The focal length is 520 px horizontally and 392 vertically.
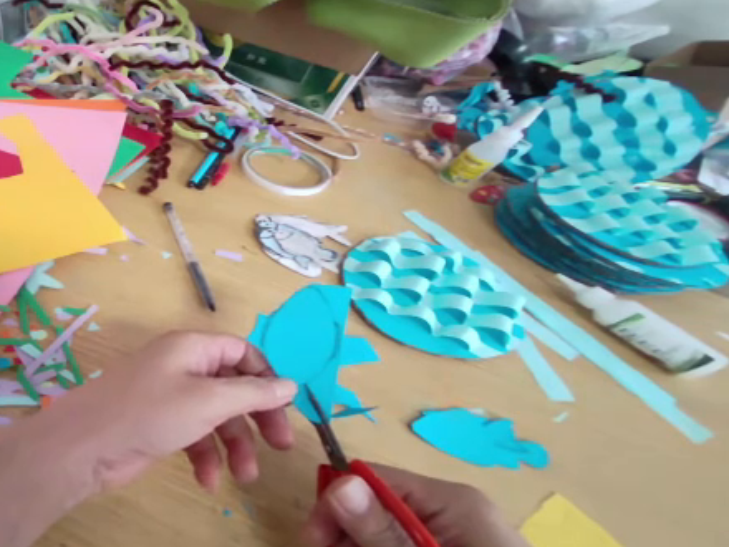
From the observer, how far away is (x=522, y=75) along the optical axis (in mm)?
853

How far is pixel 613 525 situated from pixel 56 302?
0.37 meters

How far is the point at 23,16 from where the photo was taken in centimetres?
47.2

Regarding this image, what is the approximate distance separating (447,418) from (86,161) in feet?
1.17

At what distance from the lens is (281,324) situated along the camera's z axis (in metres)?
0.28

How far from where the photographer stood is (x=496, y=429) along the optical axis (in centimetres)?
41.5

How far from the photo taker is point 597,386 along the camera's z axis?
495 mm

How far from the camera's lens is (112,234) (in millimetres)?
351

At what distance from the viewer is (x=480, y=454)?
1.302 feet

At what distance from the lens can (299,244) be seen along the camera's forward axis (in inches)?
17.79

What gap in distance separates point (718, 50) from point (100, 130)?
0.80 metres

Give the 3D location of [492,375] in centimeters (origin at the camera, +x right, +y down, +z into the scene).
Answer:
(7.6, 9.1, 44.9)

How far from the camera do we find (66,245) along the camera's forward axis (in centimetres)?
32.4

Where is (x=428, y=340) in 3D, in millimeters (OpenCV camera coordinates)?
(37, 61, 436)

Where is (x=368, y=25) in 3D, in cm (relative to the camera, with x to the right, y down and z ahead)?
(0.7, -24.7, 40.7)
